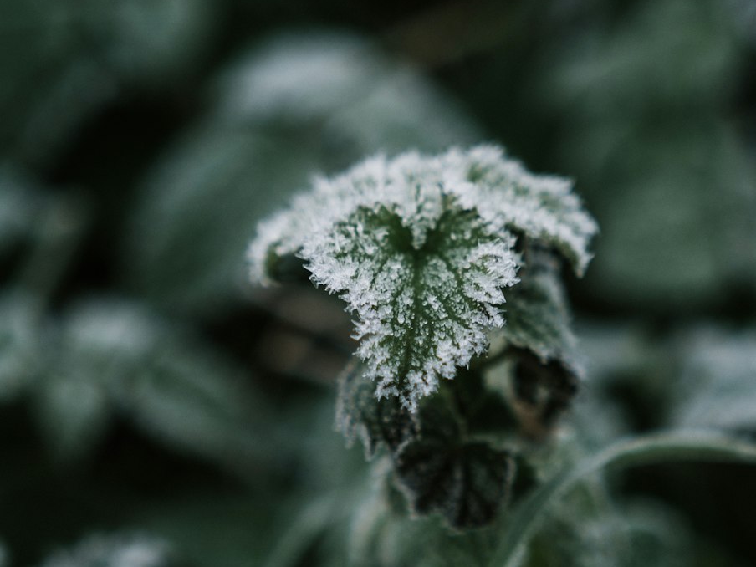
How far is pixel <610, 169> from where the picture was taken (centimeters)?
~26.1 cm
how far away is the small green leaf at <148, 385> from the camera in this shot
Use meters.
~0.211 m
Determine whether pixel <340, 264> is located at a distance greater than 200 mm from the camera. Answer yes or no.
No
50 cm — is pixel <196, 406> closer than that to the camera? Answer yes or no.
Yes
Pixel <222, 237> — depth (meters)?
~0.244 m
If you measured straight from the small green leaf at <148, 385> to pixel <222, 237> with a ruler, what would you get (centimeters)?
~4.1 cm
